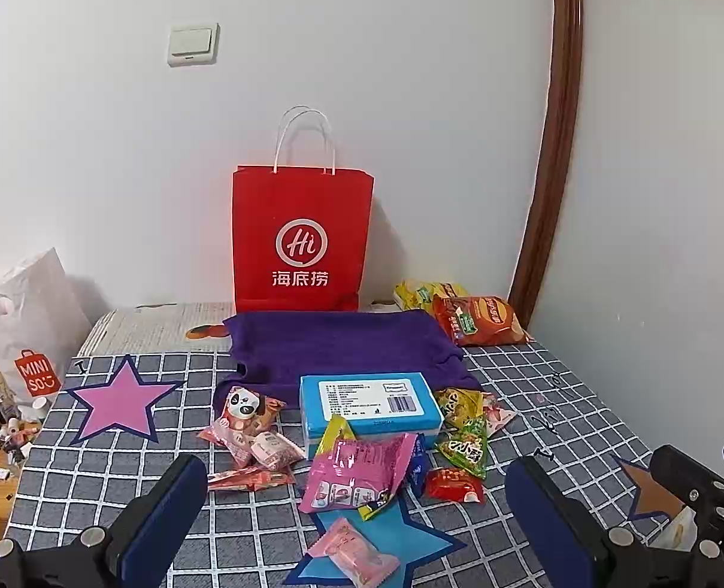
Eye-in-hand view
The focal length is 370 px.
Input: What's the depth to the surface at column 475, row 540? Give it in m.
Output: 0.295
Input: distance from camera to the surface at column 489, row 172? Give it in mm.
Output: 781
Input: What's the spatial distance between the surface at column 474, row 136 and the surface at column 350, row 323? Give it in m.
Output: 0.493
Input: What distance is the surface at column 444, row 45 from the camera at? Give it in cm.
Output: 62.6
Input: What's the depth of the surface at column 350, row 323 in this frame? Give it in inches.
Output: 25.3
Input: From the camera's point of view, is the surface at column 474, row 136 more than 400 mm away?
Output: Yes.
